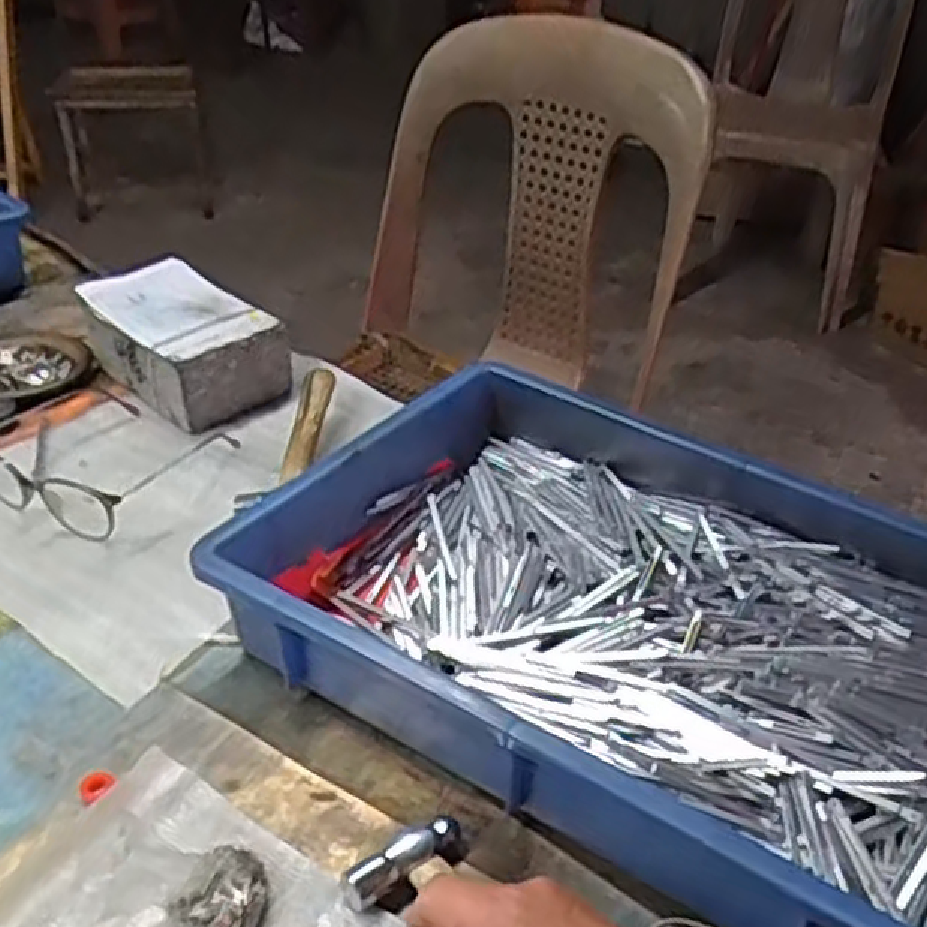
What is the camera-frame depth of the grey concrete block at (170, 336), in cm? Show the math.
Edges: (79, 283), (274, 402)
True size parallel to the image plane ≈ 18.5 cm
Size in pixels = √((274 - 79)² + (402 - 283)²) = 228 px
Focal length ≈ 1000 px
Depth = focal length · true size / size in pixels = 1000 · 18.5 / 228 = 81.1 cm
